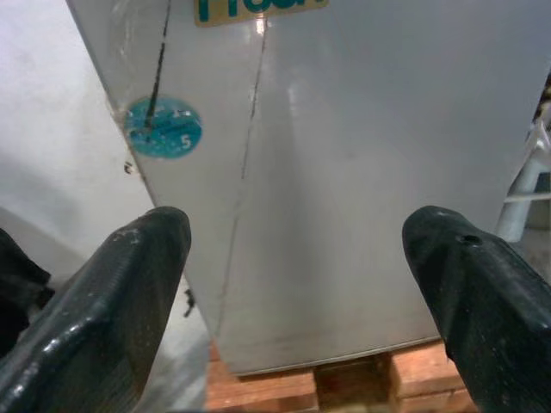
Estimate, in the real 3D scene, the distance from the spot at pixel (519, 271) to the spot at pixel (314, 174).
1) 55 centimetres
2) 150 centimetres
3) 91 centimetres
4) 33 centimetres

4)

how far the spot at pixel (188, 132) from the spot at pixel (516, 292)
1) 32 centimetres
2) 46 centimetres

1)

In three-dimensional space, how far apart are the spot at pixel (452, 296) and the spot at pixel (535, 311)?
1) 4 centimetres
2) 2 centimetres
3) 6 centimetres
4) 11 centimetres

2)

